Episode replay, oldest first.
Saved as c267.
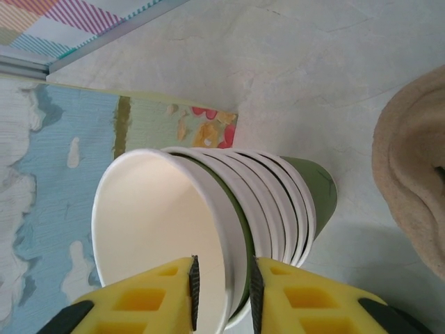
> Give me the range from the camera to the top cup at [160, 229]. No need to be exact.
15 cm
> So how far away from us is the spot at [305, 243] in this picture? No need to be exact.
16 cm
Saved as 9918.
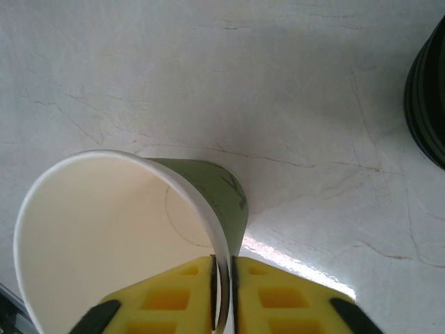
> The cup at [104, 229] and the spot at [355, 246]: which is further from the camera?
The spot at [355, 246]
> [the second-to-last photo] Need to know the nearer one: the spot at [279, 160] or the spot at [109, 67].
The spot at [279, 160]
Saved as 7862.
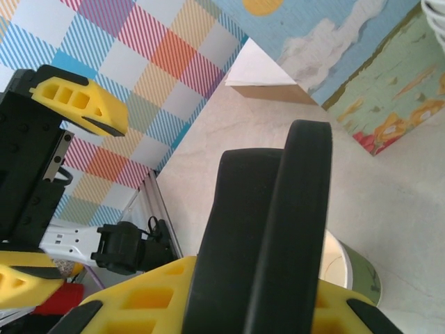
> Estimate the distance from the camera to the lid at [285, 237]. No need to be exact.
5 cm
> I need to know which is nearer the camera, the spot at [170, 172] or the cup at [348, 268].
The cup at [348, 268]
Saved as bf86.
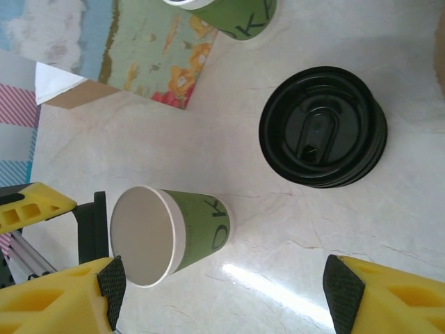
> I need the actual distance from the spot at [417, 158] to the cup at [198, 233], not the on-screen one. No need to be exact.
19 cm
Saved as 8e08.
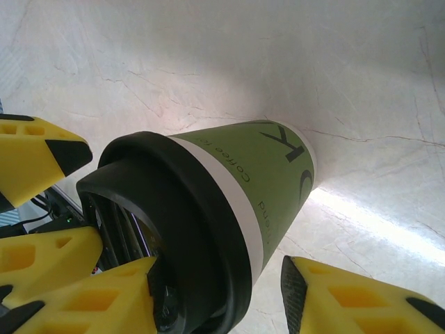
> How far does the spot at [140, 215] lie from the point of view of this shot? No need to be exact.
8 cm
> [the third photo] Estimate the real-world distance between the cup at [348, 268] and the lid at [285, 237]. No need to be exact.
20 cm
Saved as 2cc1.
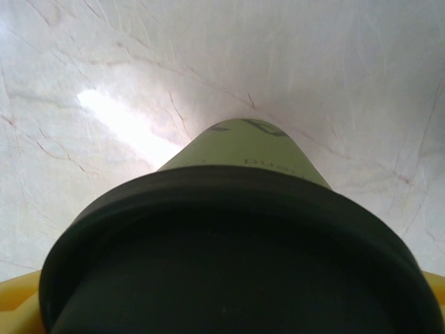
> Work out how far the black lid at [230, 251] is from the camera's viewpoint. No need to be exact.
4 cm
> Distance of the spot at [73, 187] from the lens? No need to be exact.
18 cm
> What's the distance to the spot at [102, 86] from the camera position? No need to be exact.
15 cm
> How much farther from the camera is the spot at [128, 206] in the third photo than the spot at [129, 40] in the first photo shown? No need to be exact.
41 cm
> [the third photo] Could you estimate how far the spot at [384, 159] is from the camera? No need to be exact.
32 cm
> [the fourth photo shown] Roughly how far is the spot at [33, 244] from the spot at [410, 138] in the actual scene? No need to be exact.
73 cm
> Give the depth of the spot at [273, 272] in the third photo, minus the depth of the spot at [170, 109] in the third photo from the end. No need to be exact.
-34 cm
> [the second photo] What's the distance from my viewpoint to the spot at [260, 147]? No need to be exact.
18 cm
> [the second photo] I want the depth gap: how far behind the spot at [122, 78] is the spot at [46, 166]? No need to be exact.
5 cm
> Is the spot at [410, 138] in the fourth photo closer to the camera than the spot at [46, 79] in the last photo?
No
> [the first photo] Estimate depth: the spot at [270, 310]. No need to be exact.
6 cm
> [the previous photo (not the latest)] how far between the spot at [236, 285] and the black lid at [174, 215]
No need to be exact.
3 cm
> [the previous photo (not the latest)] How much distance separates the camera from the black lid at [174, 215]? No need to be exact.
8 cm
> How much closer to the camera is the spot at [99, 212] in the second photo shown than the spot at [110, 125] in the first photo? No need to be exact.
6 cm
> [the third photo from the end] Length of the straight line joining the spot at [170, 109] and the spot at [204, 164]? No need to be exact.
10 cm
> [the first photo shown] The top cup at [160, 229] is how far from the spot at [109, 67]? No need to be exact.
40 cm
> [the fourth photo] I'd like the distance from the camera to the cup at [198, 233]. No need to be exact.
24 cm
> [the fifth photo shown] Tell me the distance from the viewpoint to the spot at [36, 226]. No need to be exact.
45 cm
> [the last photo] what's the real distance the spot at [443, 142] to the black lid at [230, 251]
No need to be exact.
15 cm
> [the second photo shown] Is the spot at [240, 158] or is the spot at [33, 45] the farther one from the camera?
The spot at [33, 45]
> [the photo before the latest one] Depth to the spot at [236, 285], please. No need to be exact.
9 cm
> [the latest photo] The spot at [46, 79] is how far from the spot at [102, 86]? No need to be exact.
3 cm
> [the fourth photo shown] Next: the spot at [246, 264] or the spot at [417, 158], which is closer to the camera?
The spot at [417, 158]
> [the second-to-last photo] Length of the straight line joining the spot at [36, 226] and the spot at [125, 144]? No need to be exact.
45 cm
